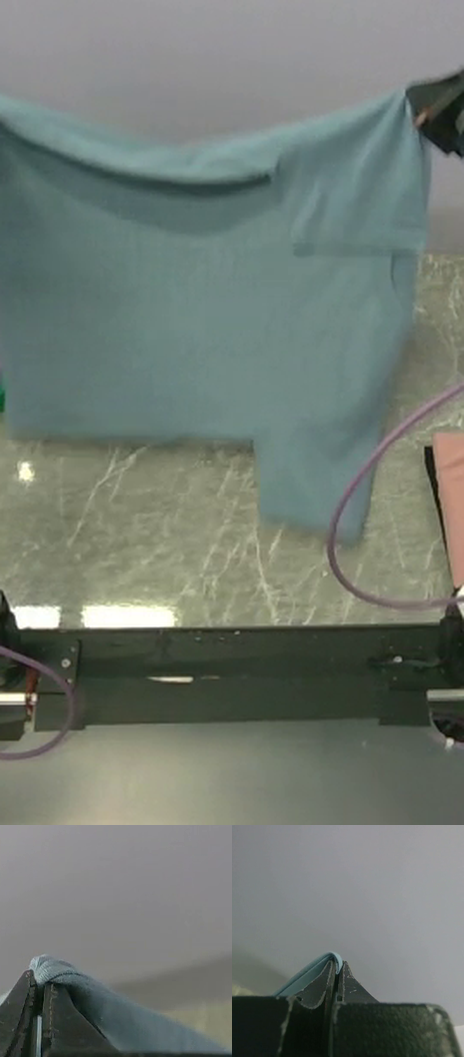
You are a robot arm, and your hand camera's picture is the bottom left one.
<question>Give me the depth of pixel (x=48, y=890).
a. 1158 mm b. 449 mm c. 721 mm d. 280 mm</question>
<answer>b</answer>
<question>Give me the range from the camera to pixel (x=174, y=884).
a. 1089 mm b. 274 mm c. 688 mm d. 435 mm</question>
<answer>d</answer>
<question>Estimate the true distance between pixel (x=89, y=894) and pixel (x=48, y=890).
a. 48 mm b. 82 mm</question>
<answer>a</answer>
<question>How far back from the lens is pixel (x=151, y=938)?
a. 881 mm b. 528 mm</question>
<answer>b</answer>
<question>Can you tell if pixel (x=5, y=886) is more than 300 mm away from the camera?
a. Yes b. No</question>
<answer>a</answer>
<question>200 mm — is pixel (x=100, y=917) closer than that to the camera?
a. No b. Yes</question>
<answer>a</answer>
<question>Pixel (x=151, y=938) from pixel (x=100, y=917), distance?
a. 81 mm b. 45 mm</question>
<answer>a</answer>
